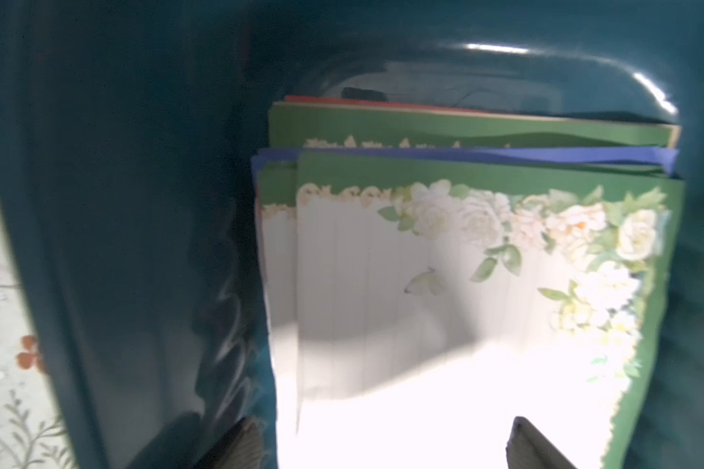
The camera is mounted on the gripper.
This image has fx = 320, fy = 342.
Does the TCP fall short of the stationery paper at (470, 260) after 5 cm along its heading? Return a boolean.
false
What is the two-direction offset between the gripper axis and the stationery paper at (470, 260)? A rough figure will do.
right: 3 cm, then up: 4 cm
